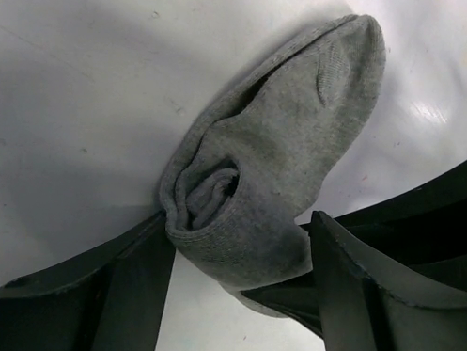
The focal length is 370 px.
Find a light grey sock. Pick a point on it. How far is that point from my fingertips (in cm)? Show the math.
Where the fingertips would meet: pixel (242, 216), depth ≈ 14.9 cm
Light grey sock: pixel (249, 167), depth ≈ 15.2 cm
Ahead = object depth - fingertip depth = 15.2 - 14.9 = 0.3 cm
Right of the fingertips ≈ 0.3 cm
Down from the fingertips ≈ -2.0 cm
Straight-line distance = √(ahead² + right² + down²) = √(0.3² + 0.3² + (-2.0)²) = 2.0 cm
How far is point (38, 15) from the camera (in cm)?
9.5
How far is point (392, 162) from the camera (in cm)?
27.7
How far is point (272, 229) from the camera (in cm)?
14.6
